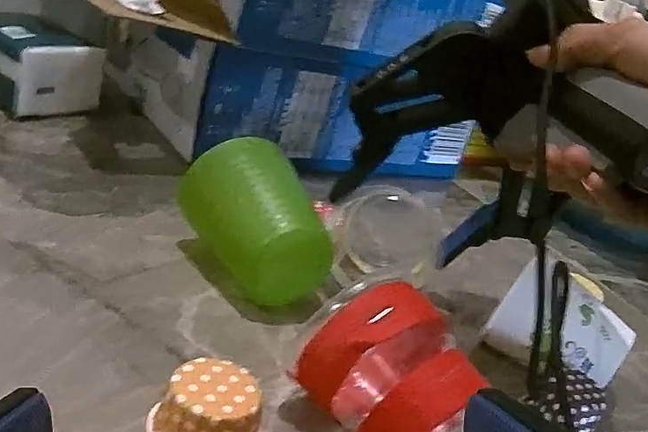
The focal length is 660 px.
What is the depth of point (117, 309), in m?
0.333
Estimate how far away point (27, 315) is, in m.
0.308
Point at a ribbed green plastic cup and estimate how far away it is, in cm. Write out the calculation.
Pixel: (244, 198)
Edge pixels: (213, 147), (299, 298)
Apparent size = √((299 − 213)² + (298 − 147)²) = 174 px
Actual size ≈ 9.9 cm
Distance = focal length × actual size ÷ apparent size = 660 × 9.9 ÷ 174 = 37.6 cm
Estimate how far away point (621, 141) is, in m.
0.249
